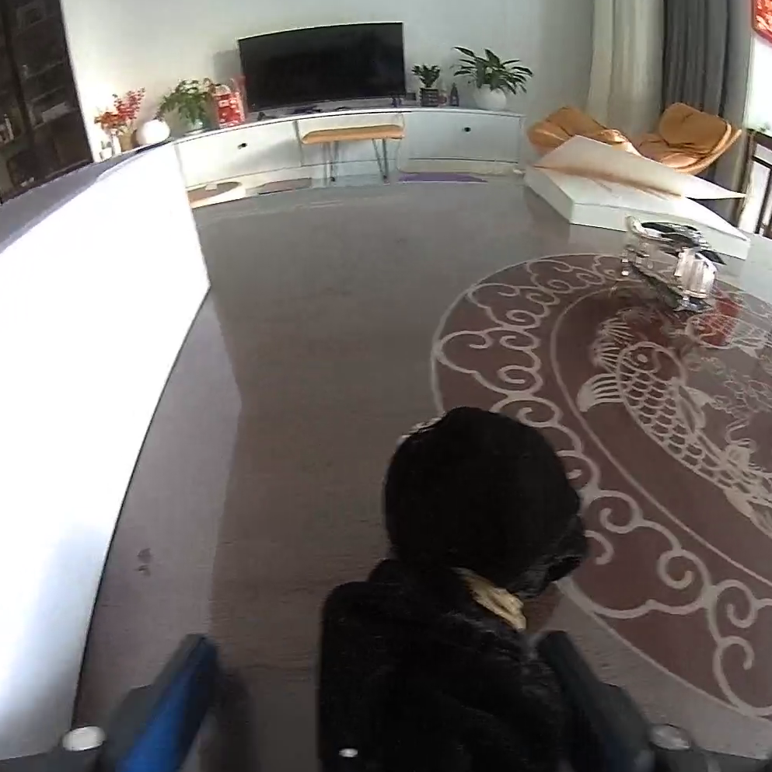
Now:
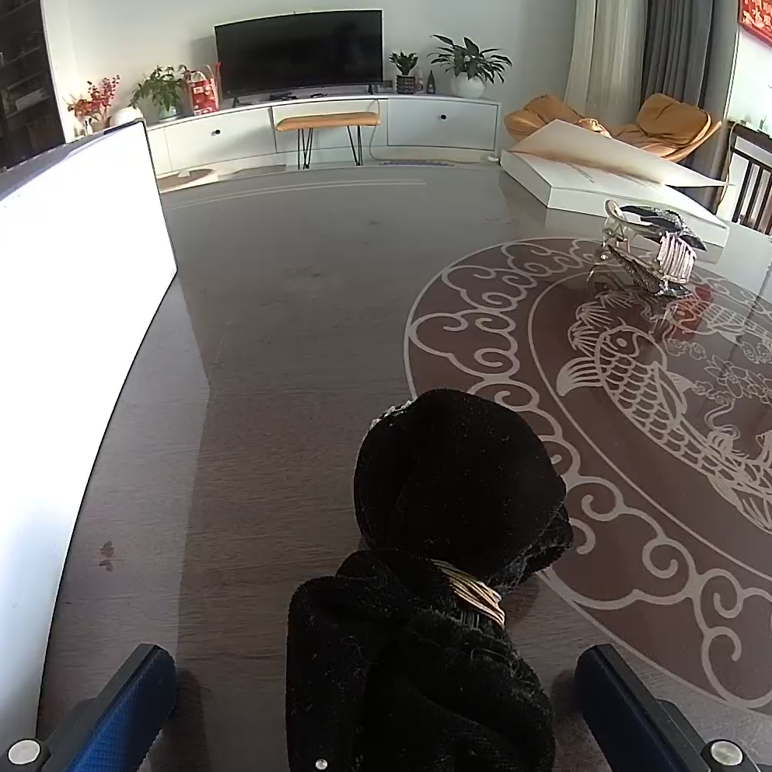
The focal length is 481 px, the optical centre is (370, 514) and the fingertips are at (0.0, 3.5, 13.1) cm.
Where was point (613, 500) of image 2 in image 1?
[630, 513]
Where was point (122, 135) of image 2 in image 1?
[154, 155]
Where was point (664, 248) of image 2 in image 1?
[683, 263]
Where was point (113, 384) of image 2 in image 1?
[149, 400]
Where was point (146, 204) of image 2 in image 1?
[181, 223]
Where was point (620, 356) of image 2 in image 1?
[640, 372]
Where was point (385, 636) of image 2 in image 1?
[408, 637]
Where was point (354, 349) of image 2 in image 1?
[383, 366]
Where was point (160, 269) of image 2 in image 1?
[192, 286]
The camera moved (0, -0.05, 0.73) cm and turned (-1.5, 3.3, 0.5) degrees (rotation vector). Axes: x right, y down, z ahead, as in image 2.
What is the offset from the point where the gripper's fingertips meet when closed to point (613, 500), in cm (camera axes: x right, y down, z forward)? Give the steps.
Same point in image 1: (630, 513)
Lens distortion: too large to triangulate
Depth by eye ~ 14.3 cm
Right of the camera ~ 7.9 cm
Down from the camera ~ -0.5 cm
From the fingertips = (right, down, depth) - fingertips = (7.9, -0.5, 14.3) - (0.0, 3.5, 13.1) = (7.9, -4.0, 1.2) cm
Between the fingers? no
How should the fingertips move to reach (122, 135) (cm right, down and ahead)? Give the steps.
Same point in image 1: (154, 155)
Lens distortion: too large to triangulate
Depth by eye ~ 14.6 cm
Right of the camera ~ -11.4 cm
Down from the camera ~ -17.4 cm
From the fingertips = (right, down, depth) - fingertips = (-11.4, -17.4, 14.6) - (0.0, 3.5, 13.1) = (-11.4, -20.9, 1.5) cm
Between the fingers? no
